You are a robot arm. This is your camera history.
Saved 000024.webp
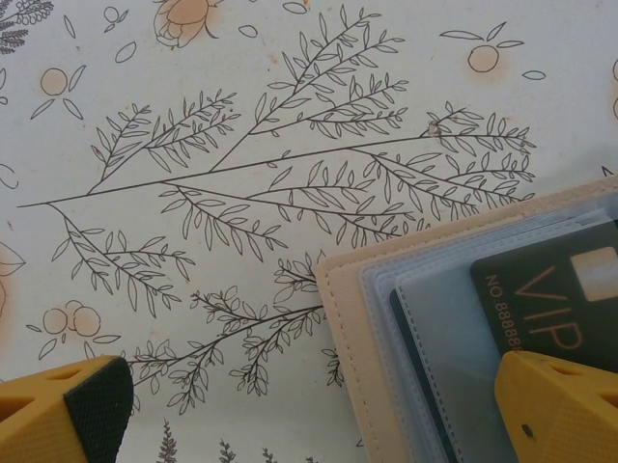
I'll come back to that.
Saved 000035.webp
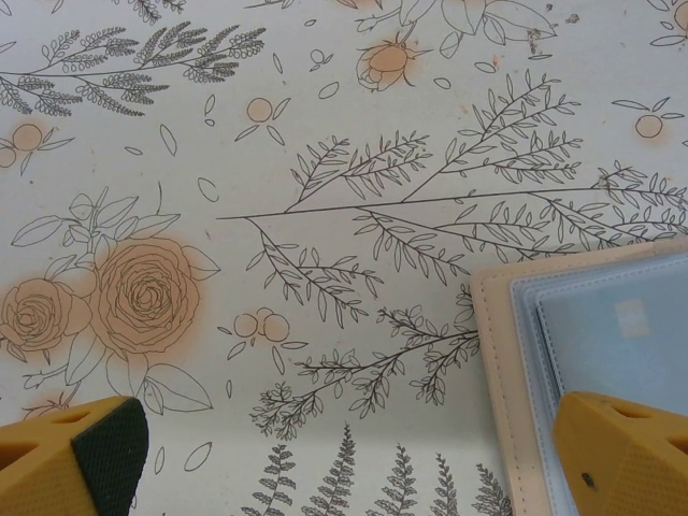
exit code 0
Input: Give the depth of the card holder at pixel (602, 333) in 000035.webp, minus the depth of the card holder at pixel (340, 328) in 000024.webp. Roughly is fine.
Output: 1 inch
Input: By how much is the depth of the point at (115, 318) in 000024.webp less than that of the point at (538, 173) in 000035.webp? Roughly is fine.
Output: 1 inch
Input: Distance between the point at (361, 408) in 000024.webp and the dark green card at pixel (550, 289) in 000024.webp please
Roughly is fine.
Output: 2 inches
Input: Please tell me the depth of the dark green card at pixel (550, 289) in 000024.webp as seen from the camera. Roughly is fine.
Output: 4 inches
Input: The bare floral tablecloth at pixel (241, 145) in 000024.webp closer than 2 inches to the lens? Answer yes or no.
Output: No
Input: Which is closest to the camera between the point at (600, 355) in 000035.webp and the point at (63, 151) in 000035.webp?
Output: The point at (600, 355) in 000035.webp
